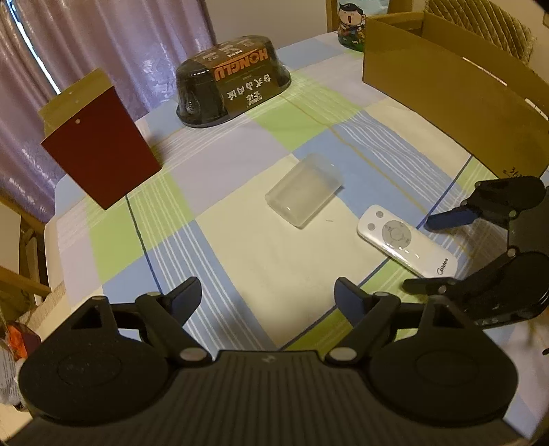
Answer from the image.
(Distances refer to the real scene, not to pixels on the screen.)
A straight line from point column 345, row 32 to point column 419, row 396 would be 607 mm long.
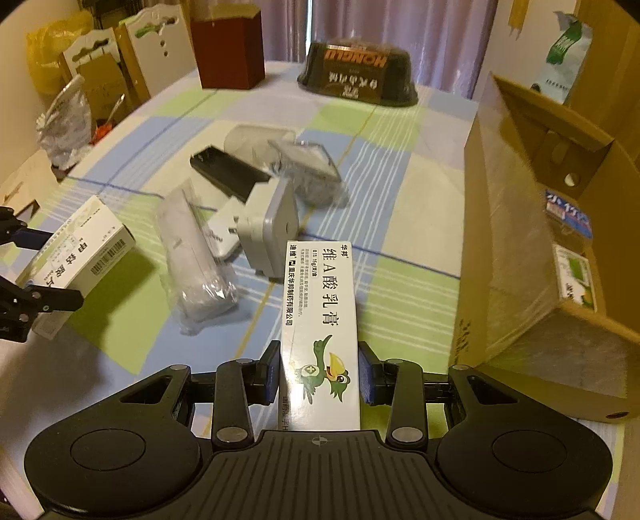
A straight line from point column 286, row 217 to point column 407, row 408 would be 175 mm long.
